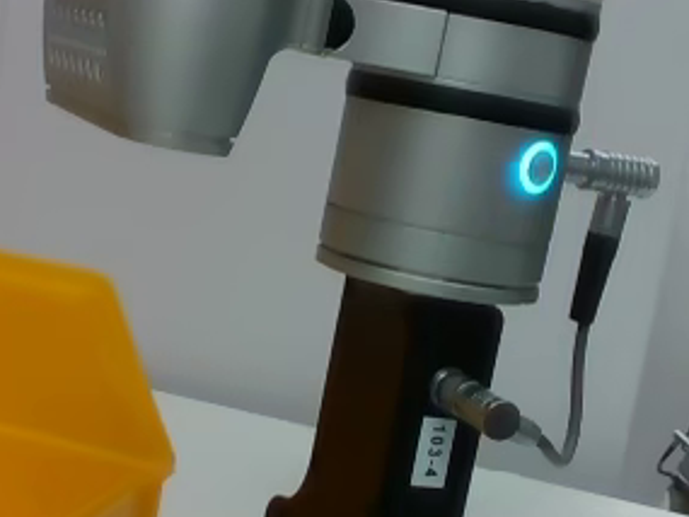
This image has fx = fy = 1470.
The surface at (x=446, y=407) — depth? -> 12.7 inches or so.
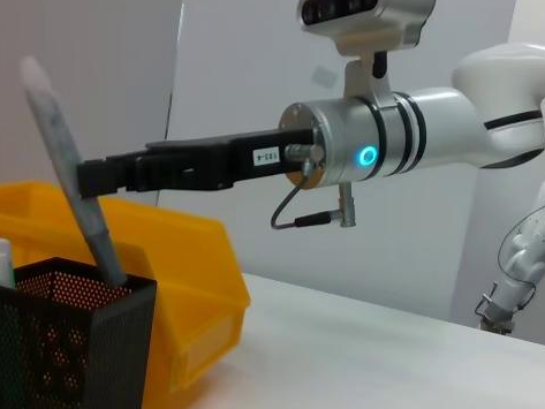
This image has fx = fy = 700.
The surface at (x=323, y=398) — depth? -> 21.6 inches or so.
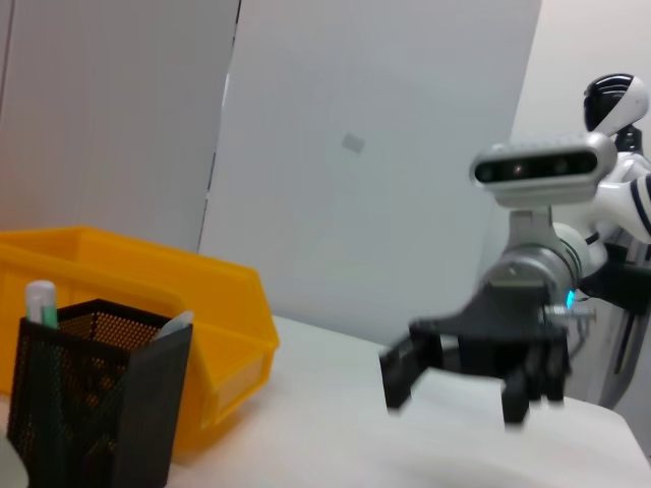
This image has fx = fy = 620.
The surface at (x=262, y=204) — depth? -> 34.9 inches or so.
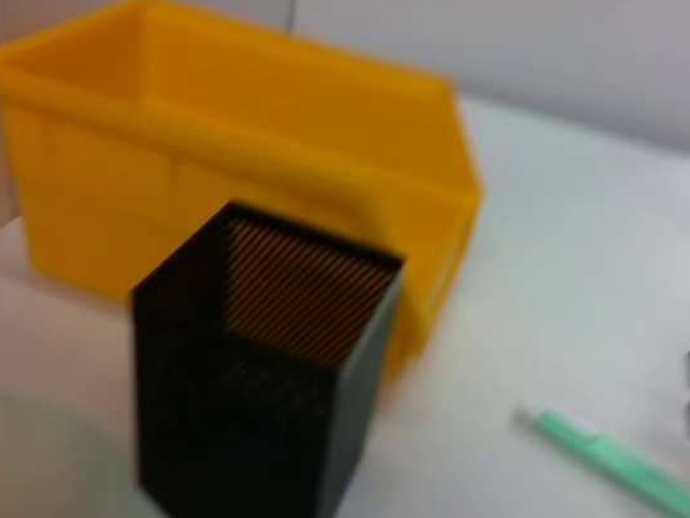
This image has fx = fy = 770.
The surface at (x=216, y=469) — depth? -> 10.4 inches or so.
